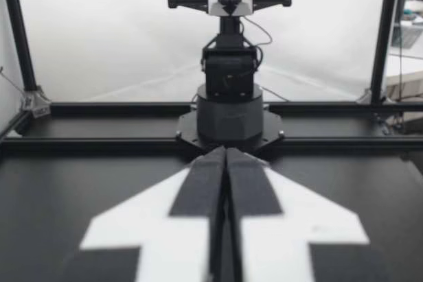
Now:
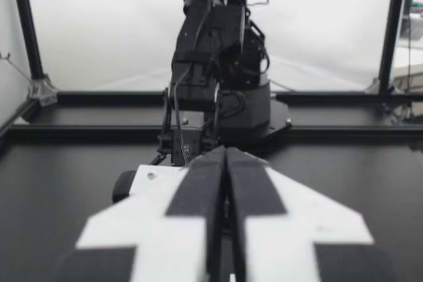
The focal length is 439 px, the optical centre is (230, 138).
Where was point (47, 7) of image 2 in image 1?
[39, 20]
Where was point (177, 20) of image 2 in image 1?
[170, 32]
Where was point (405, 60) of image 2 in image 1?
[396, 69]
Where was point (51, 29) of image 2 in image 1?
[44, 41]
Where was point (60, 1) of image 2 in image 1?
[52, 13]
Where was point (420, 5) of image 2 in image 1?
[411, 13]
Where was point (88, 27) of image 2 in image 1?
[81, 39]
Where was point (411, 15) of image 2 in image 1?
[402, 23]
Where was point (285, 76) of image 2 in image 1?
[278, 86]
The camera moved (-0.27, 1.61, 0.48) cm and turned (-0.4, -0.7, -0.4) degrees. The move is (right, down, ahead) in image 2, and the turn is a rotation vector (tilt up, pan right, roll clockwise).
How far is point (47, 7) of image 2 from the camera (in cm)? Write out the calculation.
In image 1: (39, 20)
Lens distortion: small
Without the rotation = (39, 20) rotated by (0.4, 0.7, 0.4) degrees = (46, 16)
Shift in y = 16 - 7 = 9 px, too small to triangulate
Depth by eye ≈ 89.7 cm
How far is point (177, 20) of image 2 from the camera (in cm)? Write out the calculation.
In image 1: (170, 32)
Lens distortion: small
Without the rotation = (170, 32) rotated by (0.4, 0.7, 0.4) degrees = (176, 29)
Shift in y = 29 - 20 = 9 px, too small to triangulate
Depth by eye ≈ 96.3 cm
